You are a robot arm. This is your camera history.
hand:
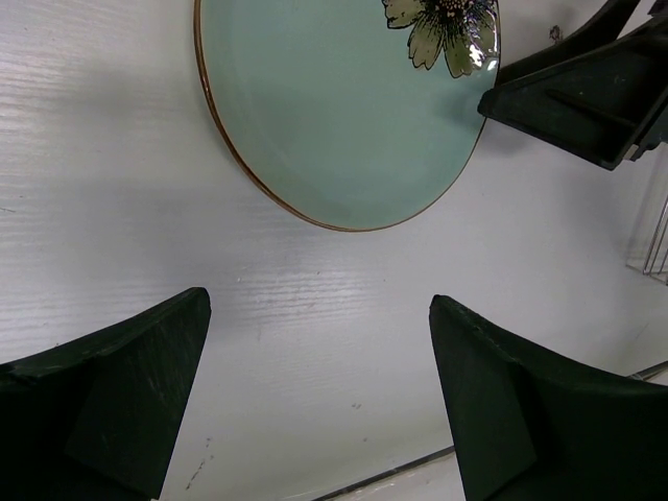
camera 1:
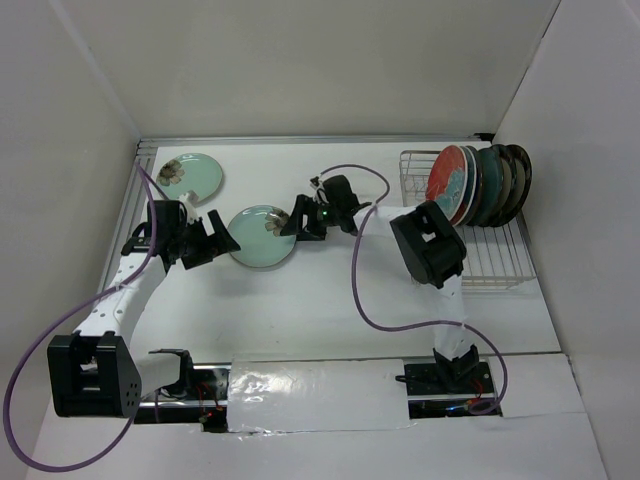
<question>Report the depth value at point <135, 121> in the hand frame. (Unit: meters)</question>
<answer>Roughly 0.197 m</answer>
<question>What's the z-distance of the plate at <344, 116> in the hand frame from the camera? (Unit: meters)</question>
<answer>Roughly 0.250 m</answer>
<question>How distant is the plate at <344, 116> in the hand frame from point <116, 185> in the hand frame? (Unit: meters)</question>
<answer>Roughly 0.134 m</answer>
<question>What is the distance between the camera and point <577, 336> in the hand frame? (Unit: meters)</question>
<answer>Roughly 0.482 m</answer>
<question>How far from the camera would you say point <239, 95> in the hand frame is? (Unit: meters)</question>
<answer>Roughly 0.212 m</answer>
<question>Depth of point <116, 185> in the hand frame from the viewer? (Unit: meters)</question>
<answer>Roughly 0.201 m</answer>
